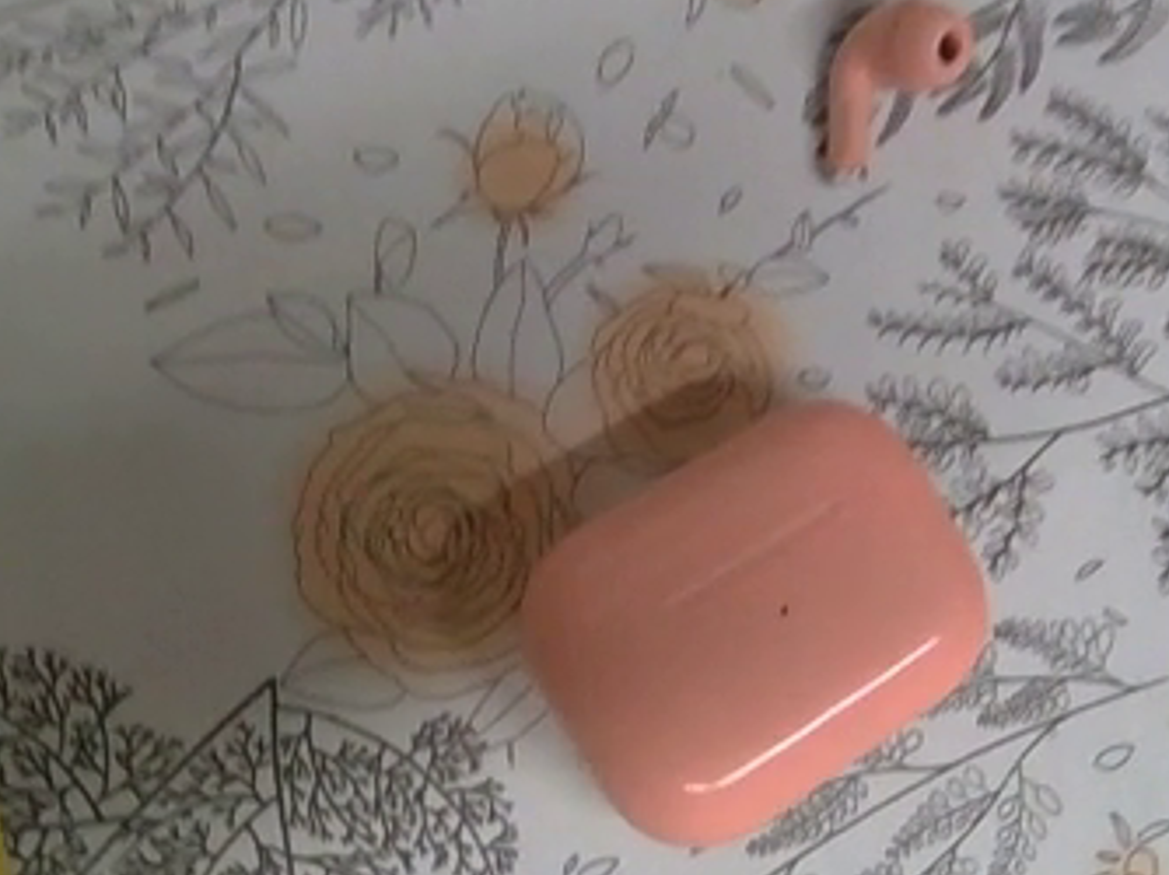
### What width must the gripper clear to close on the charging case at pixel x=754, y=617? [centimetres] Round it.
6

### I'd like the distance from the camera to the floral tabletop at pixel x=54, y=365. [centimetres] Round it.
18

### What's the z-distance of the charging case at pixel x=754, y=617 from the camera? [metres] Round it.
0.17

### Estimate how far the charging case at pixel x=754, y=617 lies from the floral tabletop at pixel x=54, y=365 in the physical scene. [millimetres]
99

